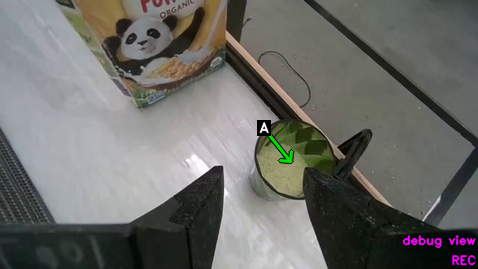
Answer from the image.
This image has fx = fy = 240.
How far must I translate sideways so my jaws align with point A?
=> Right 0.049 metres.
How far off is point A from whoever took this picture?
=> 0.299 metres.
